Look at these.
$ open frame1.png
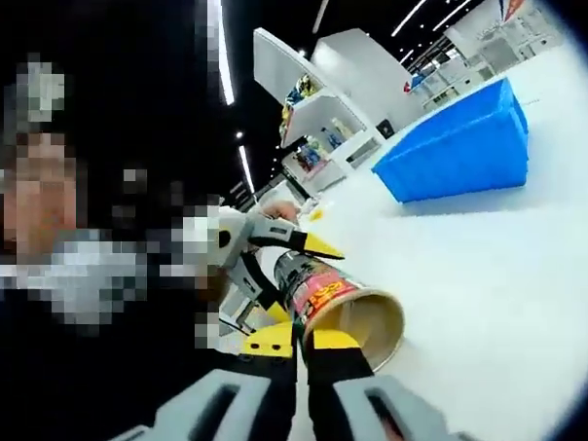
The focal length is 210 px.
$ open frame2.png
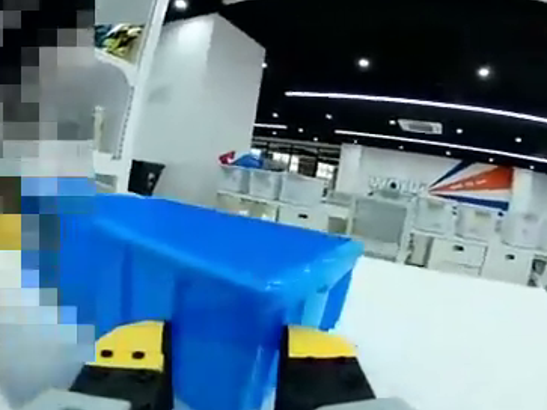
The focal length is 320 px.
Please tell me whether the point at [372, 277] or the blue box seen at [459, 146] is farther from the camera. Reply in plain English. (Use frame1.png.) I think the point at [372, 277].
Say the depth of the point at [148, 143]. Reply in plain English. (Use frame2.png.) It's 283.7 cm away.
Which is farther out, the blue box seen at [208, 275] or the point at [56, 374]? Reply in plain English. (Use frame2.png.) The point at [56, 374], I'd say.
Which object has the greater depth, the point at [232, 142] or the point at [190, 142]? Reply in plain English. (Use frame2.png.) That's the point at [232, 142].
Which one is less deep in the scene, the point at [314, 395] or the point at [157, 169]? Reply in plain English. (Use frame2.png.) That would be the point at [314, 395].
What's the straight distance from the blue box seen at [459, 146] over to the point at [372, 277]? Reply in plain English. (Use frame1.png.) About 16.6 cm apart.
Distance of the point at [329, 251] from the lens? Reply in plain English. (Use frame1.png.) The camera is 22.4 cm from the point at [329, 251].
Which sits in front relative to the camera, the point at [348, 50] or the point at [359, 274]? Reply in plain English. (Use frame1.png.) Going with the point at [359, 274].
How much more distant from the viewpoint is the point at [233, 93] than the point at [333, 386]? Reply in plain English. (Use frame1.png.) Looks like 236.5 cm.
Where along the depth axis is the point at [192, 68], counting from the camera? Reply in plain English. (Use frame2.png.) Looks like 272.3 cm.
